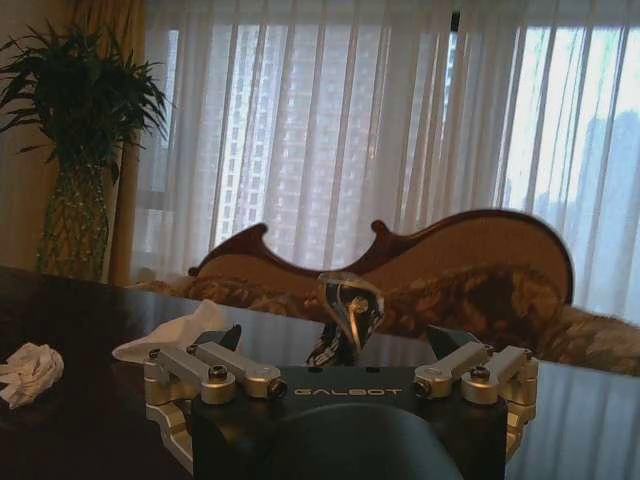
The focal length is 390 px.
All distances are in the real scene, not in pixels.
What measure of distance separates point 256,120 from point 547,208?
5.825 ft

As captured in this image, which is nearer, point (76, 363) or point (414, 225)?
point (76, 363)

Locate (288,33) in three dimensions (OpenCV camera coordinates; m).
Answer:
(-0.170, -1.293, 2.405)

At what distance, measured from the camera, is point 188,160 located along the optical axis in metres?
2.57

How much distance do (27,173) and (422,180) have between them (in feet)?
8.05

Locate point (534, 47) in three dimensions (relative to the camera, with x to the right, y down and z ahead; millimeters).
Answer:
(1208, -1078, 2143)

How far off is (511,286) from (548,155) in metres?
1.17

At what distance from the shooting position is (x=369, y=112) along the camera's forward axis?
2.32 meters

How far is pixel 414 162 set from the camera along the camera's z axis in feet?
7.46

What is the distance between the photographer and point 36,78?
179.3 centimetres

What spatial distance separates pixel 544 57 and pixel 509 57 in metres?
0.18

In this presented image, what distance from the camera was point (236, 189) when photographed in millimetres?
2497

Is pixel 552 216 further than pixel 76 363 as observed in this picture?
Yes

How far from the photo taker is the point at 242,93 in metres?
2.48

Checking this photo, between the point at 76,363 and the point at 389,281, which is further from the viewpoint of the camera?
the point at 389,281

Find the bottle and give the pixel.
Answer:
(347, 320)

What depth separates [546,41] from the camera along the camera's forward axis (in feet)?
6.99

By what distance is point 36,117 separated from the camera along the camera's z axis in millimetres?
1825
